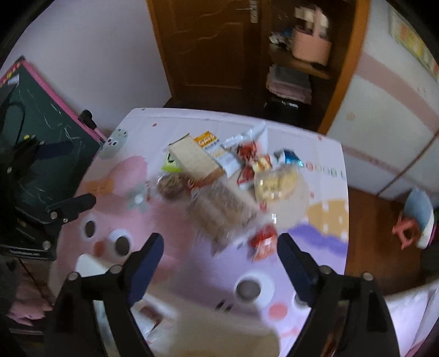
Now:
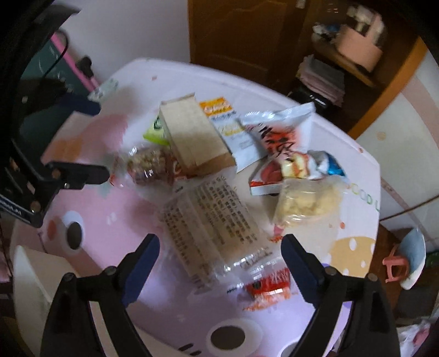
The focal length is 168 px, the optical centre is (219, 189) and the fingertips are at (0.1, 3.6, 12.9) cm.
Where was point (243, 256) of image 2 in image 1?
[240, 220]
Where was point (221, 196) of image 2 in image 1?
[220, 192]
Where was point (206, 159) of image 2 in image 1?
[207, 174]
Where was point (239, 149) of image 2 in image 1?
[226, 163]
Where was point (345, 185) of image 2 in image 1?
[297, 166]
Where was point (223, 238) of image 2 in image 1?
[227, 214]
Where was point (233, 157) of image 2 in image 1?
[223, 169]
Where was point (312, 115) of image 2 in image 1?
[269, 127]
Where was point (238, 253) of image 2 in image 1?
[236, 220]
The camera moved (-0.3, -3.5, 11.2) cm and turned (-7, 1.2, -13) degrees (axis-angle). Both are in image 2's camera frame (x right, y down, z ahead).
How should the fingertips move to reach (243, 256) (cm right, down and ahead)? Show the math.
Match in image 1: (240, 220)
Lens distortion: too large to triangulate
Depth ≈ 12.6 cm
Right of the camera ≈ 1.9 cm
Down from the camera ≈ 5.3 cm
Offset = (right, down, depth) - fingertips = (1.9, 5.3, 12.6) - (0.1, 3.6, 12.9) = (1.8, 1.7, -0.3) cm
Would closing now pinch that exact spot? maybe
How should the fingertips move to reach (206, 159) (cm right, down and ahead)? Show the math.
Match in image 1: (207, 174)
Lens distortion: small
Corrected for the turn = (207, 174) rotated by (7, -1.2, 13) degrees = (209, 150)
Parallax in y = 150 - 159 = -9 px, too small to triangulate
Depth ≈ 18.0 cm
Right of the camera = (x - centre x) × depth / focal length = (206 - 219) × 18.0 / 168 = -1.4 cm
Down from the camera = (y - centre y) × depth / focal length = (159 - 189) × 18.0 / 168 = -3.2 cm
Offset = (right, down, depth) - fingertips = (-1.4, -3.2, 18.0) - (0.1, 3.6, 12.9) = (-1.5, -6.8, 5.1) cm
Would closing now pinch that exact spot? no
